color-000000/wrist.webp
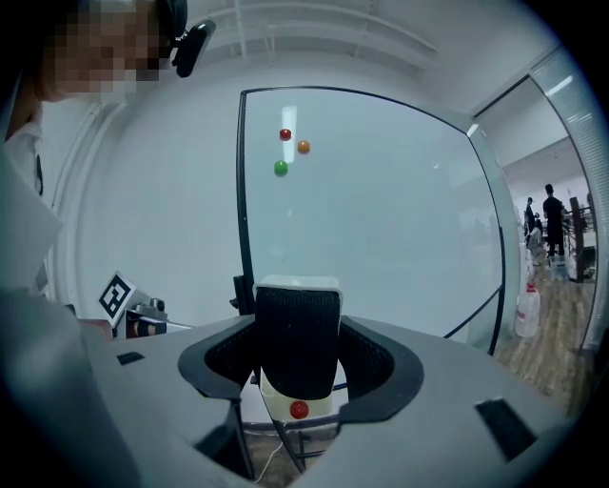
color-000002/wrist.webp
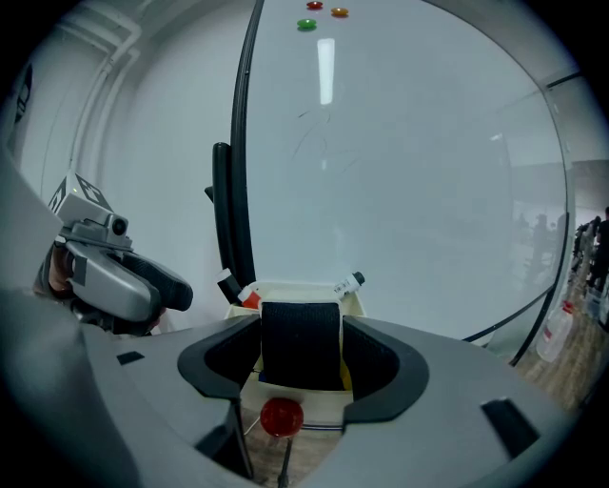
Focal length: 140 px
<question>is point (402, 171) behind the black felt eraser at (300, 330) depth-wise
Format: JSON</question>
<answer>{"estimate": true}</answer>
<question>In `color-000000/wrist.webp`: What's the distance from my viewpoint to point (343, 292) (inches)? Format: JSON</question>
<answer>{"estimate_in": 11.4}</answer>
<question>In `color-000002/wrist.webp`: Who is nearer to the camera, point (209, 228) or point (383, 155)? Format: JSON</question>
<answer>{"estimate": "point (383, 155)"}</answer>
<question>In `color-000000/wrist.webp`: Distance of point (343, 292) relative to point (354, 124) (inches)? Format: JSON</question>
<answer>{"estimate_in": 18.1}</answer>
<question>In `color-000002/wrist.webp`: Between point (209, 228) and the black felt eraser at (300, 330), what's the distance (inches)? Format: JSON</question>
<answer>{"estimate_in": 6.7}</answer>
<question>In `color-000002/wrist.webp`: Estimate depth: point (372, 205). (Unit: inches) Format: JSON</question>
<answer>{"estimate_in": 5.4}</answer>
